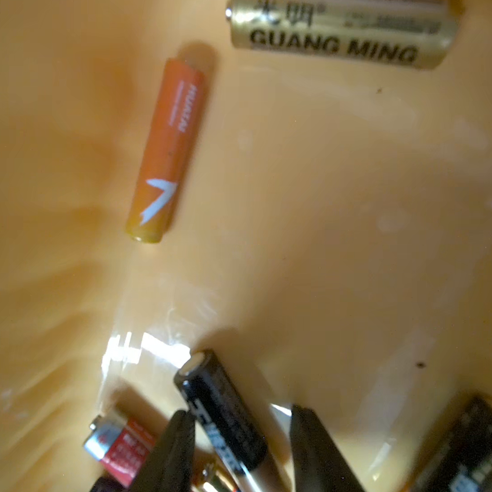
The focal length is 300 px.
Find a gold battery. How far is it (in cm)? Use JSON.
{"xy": [345, 27], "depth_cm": 6.4}
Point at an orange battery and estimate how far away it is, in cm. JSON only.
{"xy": [167, 148], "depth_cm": 7.6}
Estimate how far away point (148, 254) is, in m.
0.091
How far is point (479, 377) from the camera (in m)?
0.086
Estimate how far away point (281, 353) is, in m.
0.091
